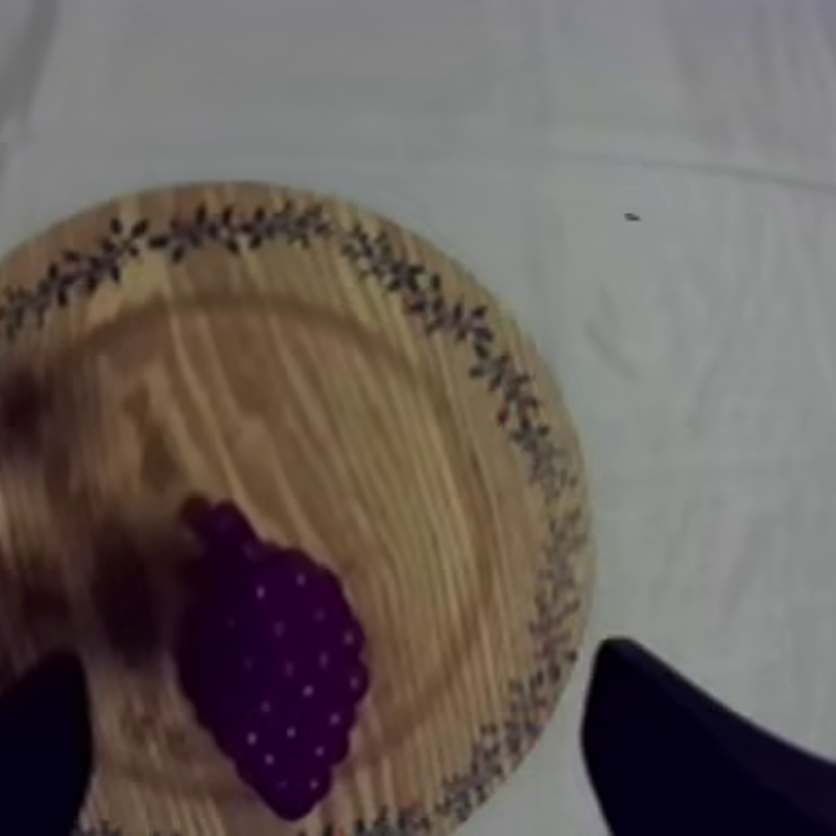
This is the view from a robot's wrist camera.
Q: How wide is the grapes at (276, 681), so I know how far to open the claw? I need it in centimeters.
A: 9.0 centimeters.
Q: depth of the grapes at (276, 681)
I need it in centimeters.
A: 36.1 centimeters.
